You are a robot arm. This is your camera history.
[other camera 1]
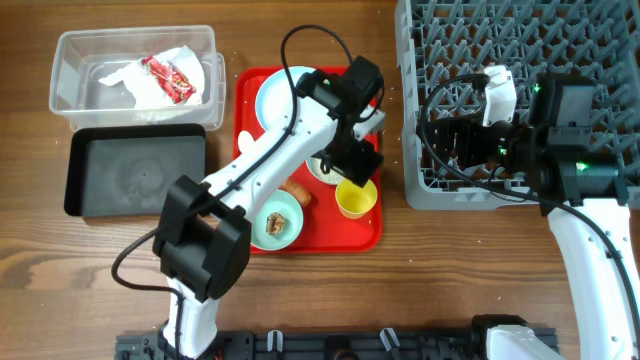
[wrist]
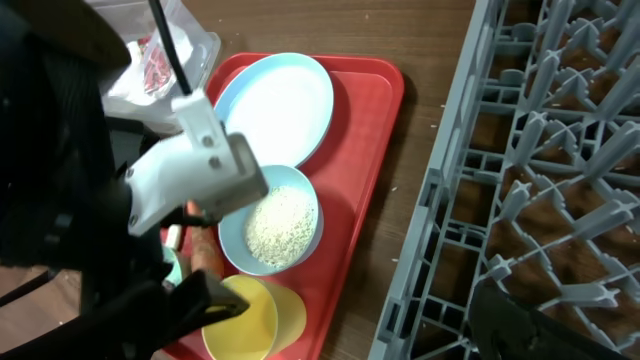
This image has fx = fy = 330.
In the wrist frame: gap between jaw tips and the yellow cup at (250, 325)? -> 26.8 centimetres
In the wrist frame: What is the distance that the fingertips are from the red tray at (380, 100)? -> 32.3 centimetres
